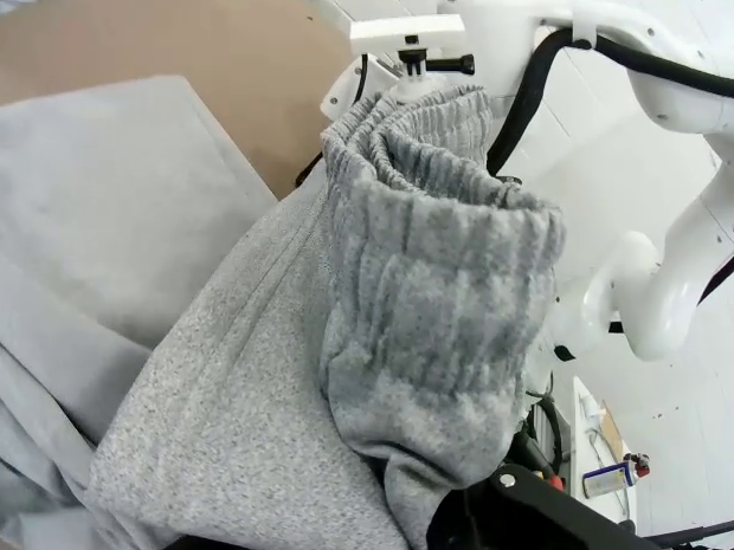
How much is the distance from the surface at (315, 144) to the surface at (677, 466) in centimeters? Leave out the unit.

303

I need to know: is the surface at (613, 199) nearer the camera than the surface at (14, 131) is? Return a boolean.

false

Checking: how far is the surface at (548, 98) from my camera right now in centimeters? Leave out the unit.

149

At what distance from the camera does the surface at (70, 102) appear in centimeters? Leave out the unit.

26

